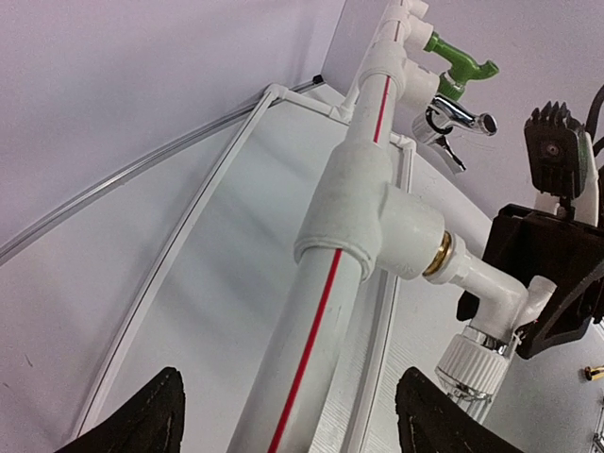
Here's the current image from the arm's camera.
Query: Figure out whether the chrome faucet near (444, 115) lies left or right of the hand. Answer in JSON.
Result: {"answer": "right"}
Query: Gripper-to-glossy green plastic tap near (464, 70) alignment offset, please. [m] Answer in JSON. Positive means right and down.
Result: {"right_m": 0.207, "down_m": -0.113}
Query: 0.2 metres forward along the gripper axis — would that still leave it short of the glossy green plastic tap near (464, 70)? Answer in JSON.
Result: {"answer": true}
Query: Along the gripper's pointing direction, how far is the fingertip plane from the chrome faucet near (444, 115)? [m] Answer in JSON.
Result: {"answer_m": 0.194}
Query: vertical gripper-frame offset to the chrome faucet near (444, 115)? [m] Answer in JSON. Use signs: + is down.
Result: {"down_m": -0.063}
